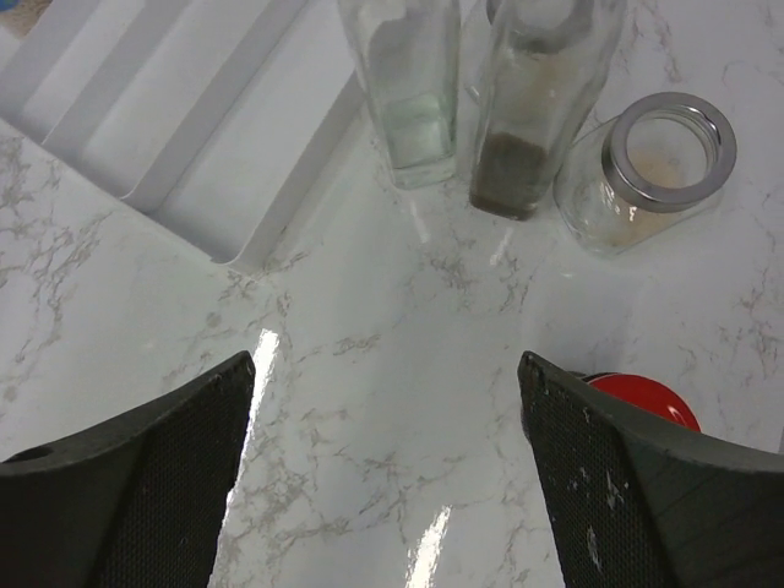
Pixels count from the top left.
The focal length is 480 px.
If the gripper were to line up with the spice jar at (654,165), would it shift left or right?
right
What is the current distance between the fingertips and the red lid? Give it in centimeters.
14.4 cm
how far sideways is the bottle at (554,45) from the tool tip
Give it in centimeters.
right by 7.0 cm
How far does the TCP still need to travel forward to reach the level of the bottle at (554,45)? Give it in centimeters.
12.1 cm
What is the distance between the camera and the spice jar at (654,165)? Give it in centimeters.
27.4 cm
